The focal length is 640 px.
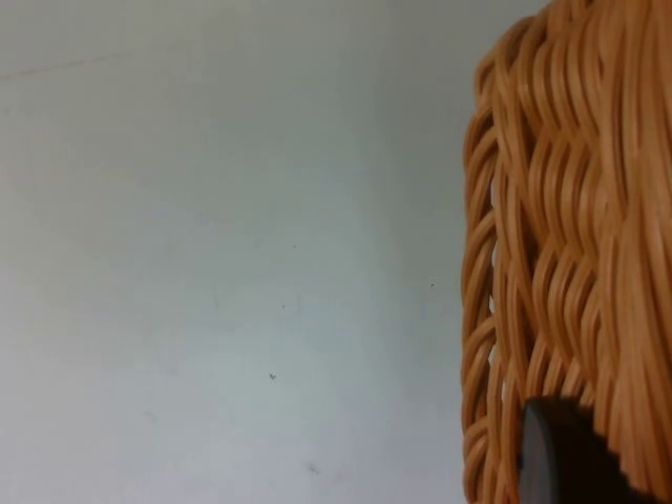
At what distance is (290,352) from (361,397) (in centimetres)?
5.5

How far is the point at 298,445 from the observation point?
1.193 feet

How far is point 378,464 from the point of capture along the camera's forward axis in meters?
0.387

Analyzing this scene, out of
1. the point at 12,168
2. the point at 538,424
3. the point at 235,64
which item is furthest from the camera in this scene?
the point at 235,64

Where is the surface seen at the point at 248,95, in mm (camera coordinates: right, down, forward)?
(-49, -90, 343)

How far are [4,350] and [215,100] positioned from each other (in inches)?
6.20

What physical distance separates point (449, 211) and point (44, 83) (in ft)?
0.773

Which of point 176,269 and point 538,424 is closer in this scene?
point 538,424

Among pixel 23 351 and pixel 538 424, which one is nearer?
pixel 538 424

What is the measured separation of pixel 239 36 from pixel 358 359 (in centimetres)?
19.1

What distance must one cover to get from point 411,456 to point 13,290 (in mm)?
242

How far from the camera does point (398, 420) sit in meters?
0.393

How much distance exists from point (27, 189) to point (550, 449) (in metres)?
0.265

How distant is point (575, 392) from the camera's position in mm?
125

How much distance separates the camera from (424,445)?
40.2 centimetres

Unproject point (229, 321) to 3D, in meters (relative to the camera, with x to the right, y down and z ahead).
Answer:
(-0.059, 0.031, 0.342)

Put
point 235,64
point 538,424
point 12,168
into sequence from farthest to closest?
point 235,64 → point 12,168 → point 538,424

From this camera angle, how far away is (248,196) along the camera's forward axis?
345 mm

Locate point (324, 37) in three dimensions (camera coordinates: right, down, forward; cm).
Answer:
(-0.8, -12.7, 36.2)

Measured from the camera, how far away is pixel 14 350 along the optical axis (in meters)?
0.298

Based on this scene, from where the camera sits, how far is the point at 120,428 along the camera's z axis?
32.0 centimetres

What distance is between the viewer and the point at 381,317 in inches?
15.14

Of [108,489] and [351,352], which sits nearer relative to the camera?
[108,489]
